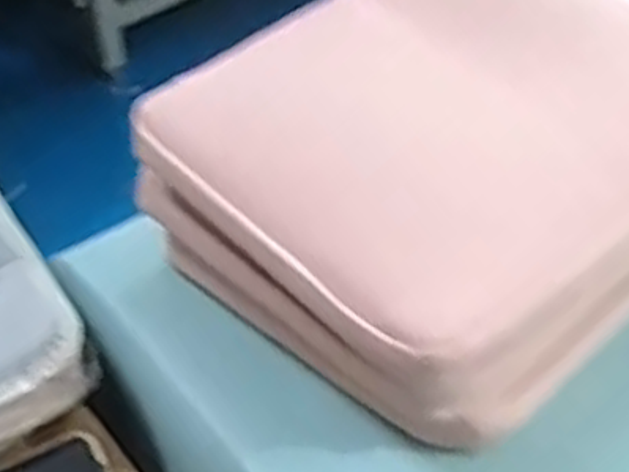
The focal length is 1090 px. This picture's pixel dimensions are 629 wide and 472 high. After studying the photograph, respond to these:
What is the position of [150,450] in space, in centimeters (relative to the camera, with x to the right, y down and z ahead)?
(-9.1, 11.8, 59.0)

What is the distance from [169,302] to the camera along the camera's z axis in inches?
23.16

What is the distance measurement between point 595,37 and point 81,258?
0.302 metres

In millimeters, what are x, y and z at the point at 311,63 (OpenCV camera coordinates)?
(-3, -90, 580)

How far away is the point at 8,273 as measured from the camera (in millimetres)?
557

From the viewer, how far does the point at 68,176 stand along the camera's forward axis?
1.957 metres

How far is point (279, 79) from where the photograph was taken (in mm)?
573

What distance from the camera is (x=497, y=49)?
1.960ft

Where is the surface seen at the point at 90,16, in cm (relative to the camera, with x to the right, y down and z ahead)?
(-38.4, -37.3, 185.6)

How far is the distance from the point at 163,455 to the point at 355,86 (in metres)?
0.224

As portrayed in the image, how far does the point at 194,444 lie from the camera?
1.918 ft

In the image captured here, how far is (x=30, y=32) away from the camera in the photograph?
5.875 ft

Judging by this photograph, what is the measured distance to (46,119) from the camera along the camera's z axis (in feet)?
6.207

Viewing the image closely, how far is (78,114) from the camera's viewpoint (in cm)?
192.2
